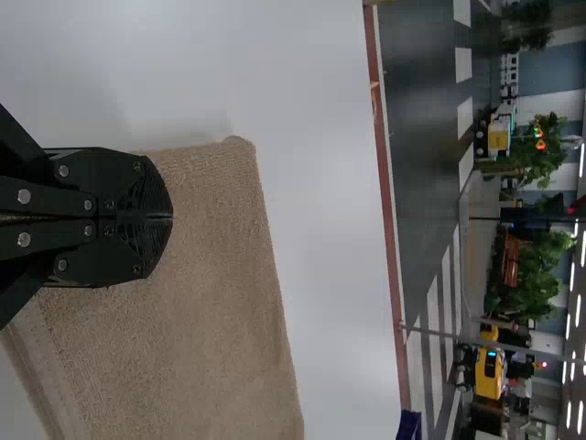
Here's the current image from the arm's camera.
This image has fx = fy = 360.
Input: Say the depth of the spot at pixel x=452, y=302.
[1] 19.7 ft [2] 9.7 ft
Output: 1
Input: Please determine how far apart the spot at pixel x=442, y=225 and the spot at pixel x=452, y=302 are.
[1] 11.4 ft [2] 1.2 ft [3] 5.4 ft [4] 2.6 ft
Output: 3
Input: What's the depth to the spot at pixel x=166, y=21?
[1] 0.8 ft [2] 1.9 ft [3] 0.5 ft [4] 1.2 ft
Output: 1
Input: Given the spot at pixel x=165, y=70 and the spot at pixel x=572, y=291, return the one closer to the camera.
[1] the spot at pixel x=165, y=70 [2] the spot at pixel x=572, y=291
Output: 1
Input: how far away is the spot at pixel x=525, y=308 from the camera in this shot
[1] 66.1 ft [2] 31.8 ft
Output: 2
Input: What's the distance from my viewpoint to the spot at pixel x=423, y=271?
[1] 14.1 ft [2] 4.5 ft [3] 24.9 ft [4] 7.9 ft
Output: 1
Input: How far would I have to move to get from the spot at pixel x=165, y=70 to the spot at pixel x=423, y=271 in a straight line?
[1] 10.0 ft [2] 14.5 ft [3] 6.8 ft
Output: 2
